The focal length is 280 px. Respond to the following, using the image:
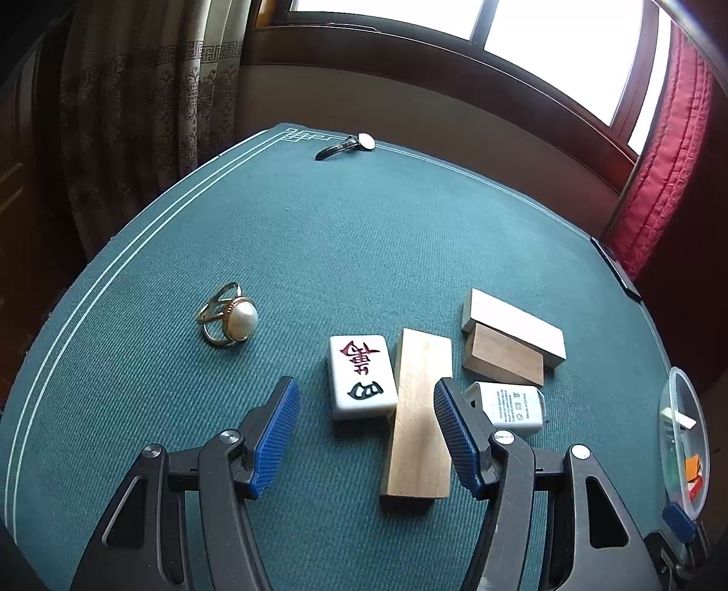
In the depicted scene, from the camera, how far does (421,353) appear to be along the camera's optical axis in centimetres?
14.7

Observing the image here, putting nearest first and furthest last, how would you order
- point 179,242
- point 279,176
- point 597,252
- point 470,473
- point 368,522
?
point 470,473 → point 368,522 → point 179,242 → point 279,176 → point 597,252

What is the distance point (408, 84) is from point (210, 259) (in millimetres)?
583

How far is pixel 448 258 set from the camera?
0.236 metres

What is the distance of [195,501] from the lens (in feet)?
0.284

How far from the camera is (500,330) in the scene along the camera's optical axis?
172 mm

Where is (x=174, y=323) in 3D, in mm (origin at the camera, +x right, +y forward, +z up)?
(-114, 141, -9)

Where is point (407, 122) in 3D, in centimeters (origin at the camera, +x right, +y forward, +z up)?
(9.9, 53.2, 42.3)

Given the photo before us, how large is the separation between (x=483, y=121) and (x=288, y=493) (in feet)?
2.323

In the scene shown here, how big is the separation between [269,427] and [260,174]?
0.933ft

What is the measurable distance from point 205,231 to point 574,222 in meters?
0.824

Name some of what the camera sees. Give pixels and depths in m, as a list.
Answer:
- mahjong tile (361, 376): 0.126 m
- green felt game table (318, 254): 0.204 m

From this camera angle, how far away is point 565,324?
0.220 m

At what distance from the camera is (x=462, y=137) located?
531 millimetres

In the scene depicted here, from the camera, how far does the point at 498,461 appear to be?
0.224ft

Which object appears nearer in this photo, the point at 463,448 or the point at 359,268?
the point at 463,448

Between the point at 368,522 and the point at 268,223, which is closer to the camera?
the point at 368,522

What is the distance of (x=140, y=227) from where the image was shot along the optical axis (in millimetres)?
185
